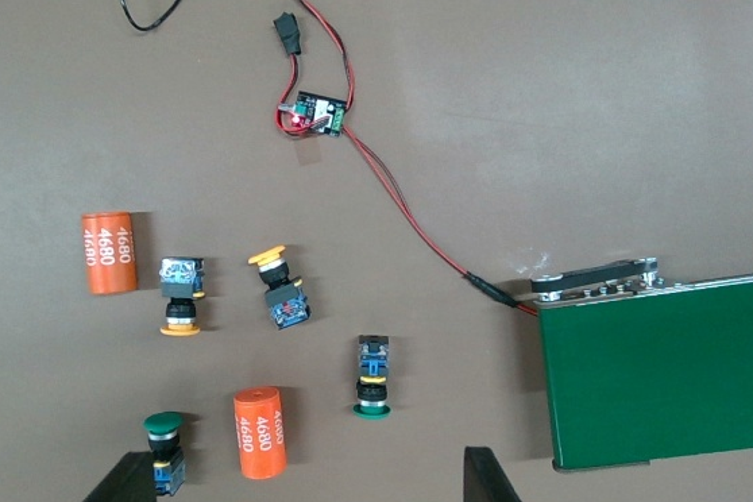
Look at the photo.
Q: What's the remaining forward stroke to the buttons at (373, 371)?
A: 336 millimetres
